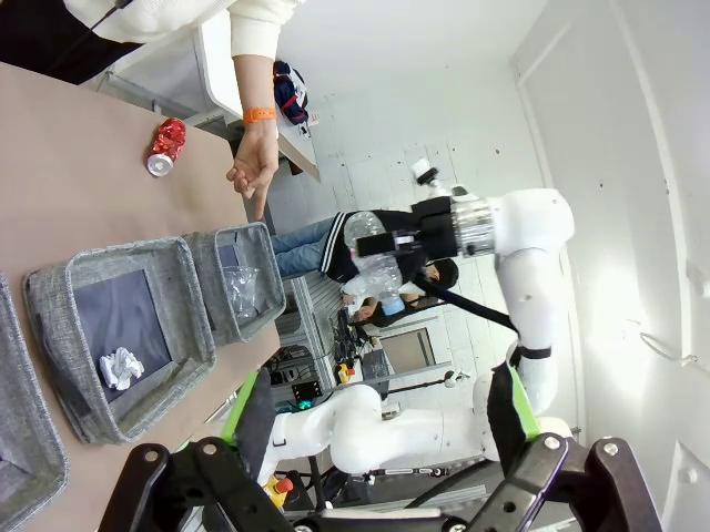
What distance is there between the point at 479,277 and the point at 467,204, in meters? approx. 3.05 m
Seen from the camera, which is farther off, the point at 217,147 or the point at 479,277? the point at 479,277
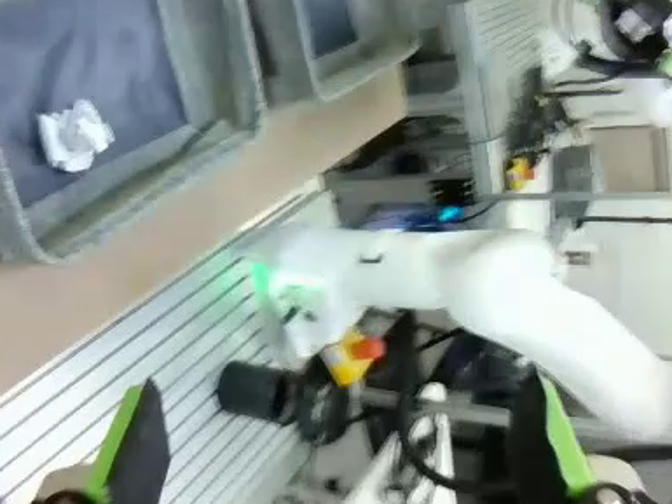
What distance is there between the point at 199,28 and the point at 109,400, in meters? approx. 0.44 m
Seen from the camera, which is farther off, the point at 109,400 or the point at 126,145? the point at 109,400
